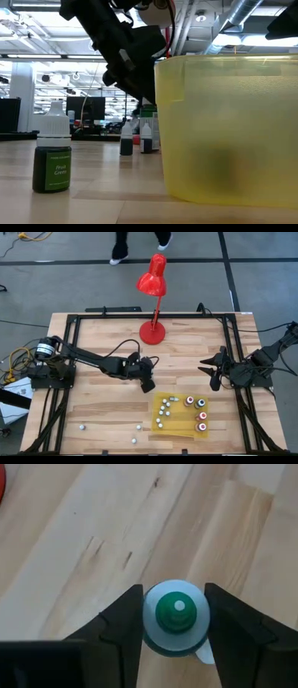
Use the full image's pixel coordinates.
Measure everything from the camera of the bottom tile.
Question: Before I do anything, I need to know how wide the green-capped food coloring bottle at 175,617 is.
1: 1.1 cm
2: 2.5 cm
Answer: 2

